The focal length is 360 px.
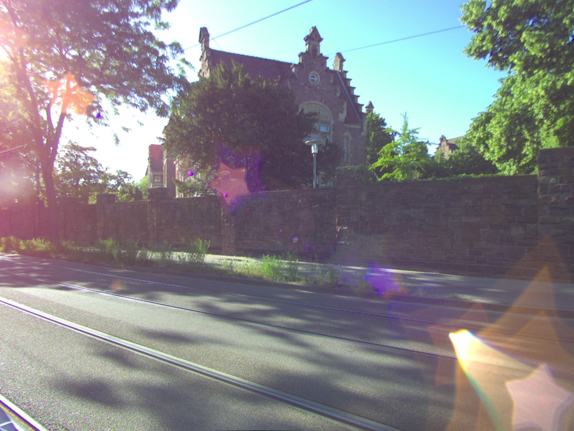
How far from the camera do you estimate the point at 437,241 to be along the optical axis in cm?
930

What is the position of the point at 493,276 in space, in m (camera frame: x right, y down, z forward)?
(4.73, 1.36, 8.64)

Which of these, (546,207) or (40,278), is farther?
(40,278)

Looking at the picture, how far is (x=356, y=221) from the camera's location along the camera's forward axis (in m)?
10.4

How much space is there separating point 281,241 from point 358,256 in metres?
2.75

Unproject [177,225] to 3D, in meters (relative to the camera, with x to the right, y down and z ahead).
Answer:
(-4.74, 0.41, 15.12)

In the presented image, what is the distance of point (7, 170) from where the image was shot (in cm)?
3401

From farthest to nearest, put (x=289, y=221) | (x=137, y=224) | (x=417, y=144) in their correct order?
1. (x=417, y=144)
2. (x=137, y=224)
3. (x=289, y=221)

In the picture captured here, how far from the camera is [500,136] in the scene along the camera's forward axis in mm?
15445

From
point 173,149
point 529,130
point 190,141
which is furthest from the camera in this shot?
point 173,149

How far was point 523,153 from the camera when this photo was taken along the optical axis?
1491 cm

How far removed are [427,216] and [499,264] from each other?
1874 mm

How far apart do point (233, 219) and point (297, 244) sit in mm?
2868

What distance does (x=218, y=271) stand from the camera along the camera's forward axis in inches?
373

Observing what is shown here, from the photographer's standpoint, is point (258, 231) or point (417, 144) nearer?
point (258, 231)

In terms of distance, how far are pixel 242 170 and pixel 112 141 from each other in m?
7.34

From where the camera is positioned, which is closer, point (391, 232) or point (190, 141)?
point (391, 232)

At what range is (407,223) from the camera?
32.1 ft

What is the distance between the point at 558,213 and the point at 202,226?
11.0 metres

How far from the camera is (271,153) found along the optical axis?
797 inches

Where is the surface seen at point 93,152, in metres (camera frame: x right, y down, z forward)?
(-24.27, -7.66, 43.10)

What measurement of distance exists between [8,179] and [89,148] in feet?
31.6

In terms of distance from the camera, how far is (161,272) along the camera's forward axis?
10005 millimetres
